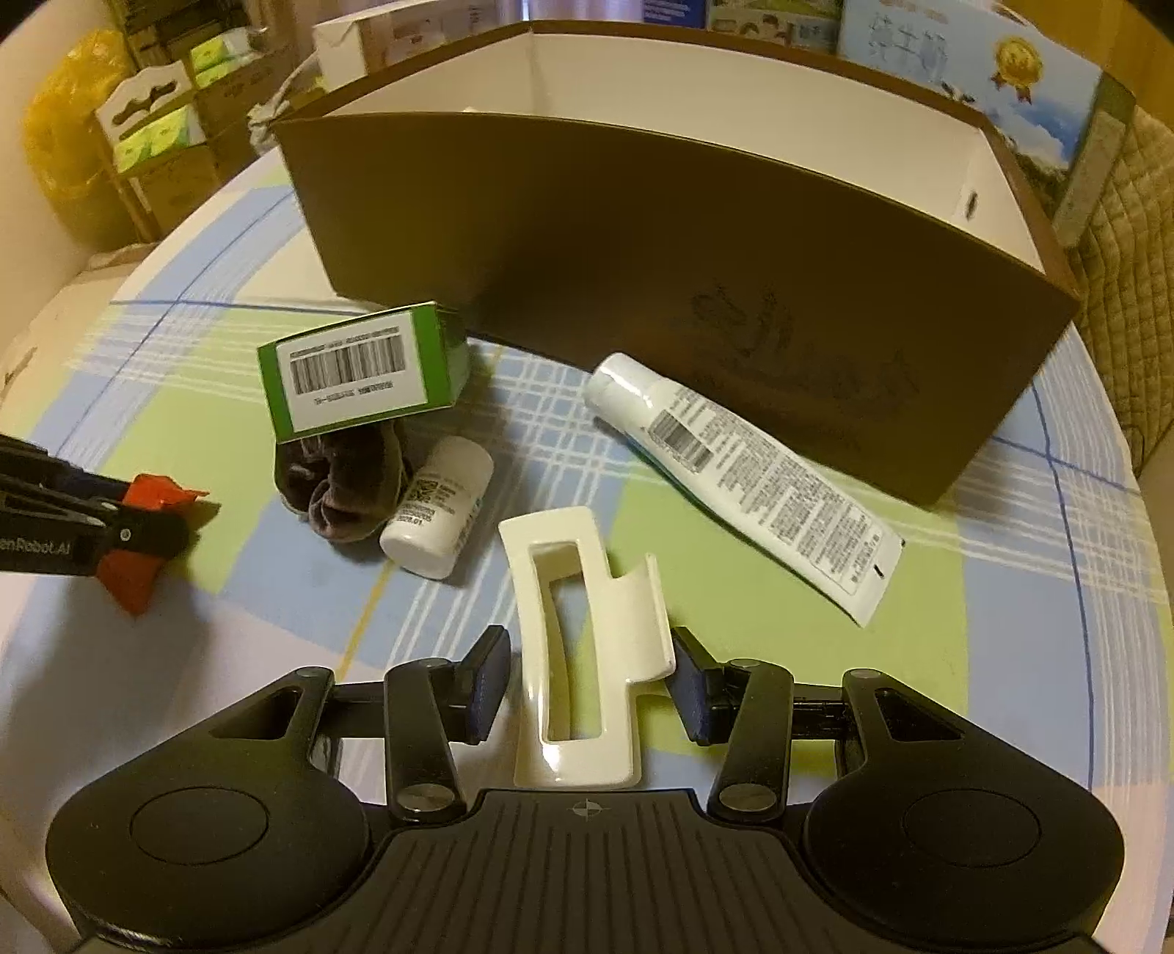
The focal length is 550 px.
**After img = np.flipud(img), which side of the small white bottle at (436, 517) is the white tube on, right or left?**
Right.

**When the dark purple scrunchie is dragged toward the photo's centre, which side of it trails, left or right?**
Left.

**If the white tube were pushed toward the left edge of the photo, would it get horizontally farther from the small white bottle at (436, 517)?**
No.

